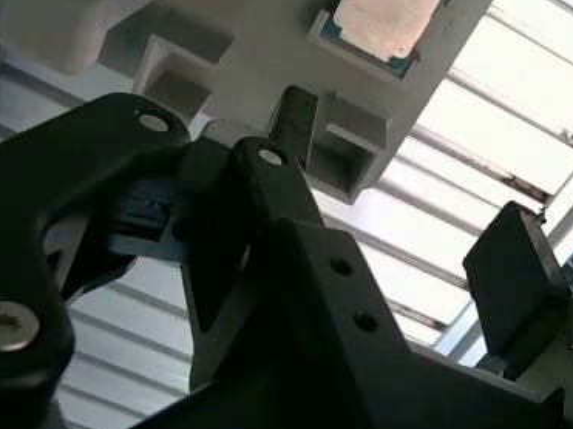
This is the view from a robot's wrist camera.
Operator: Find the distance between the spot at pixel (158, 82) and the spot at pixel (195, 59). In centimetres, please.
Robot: 3.9cm
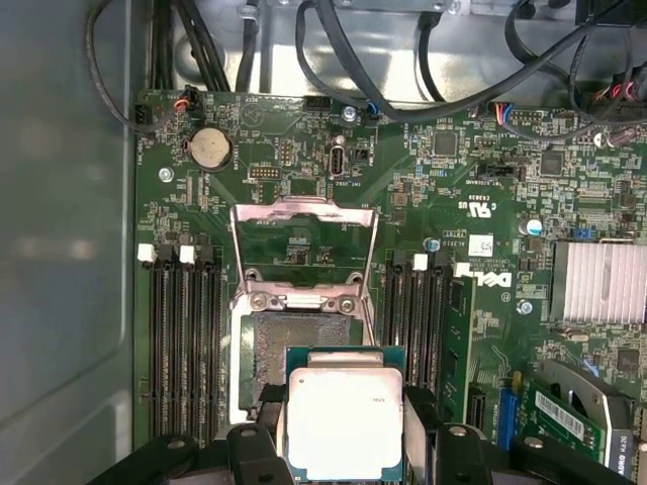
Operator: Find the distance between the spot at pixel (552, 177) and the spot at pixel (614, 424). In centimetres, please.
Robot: 12.5cm
